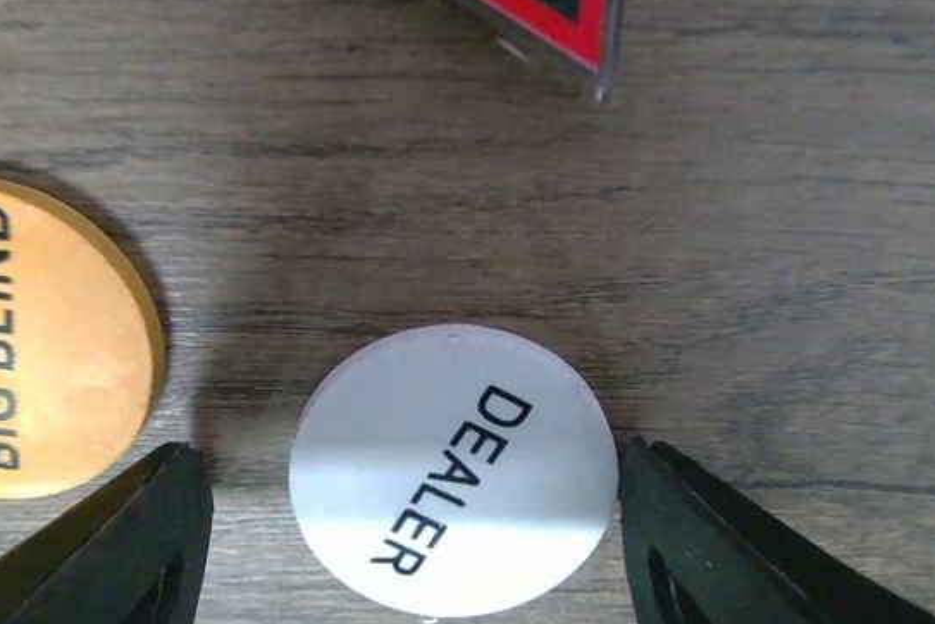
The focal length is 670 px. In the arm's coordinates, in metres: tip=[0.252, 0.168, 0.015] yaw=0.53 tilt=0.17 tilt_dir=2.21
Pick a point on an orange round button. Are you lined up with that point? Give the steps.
Orange round button: at (11, 343)
Where the gripper would land: (414, 484)
Offset right in the image ~ -0.055 m
Offset up in the image ~ 0.022 m
Image right, in the arm's axes = (cos(yaw), sin(yaw)) = (cos(0.53), sin(0.53)) = (0.863, 0.506)
Image up, in the arm's axes = (-sin(yaw), cos(yaw)) = (-0.506, 0.863)
Move = offset right * image right + offset up * image up = -0.055 * (0.863, 0.506) + 0.022 * (-0.506, 0.863) = (-0.059, -0.009) m
Target = tip + move = (0.252, 0.168) + (-0.059, -0.009) = (0.193, 0.159) m
Length of the move = sqrt((-0.059)**2 + (-0.009)**2) = 0.060 m
Lined up (within 0.02 m)? 0.060 >= 0.02, so no
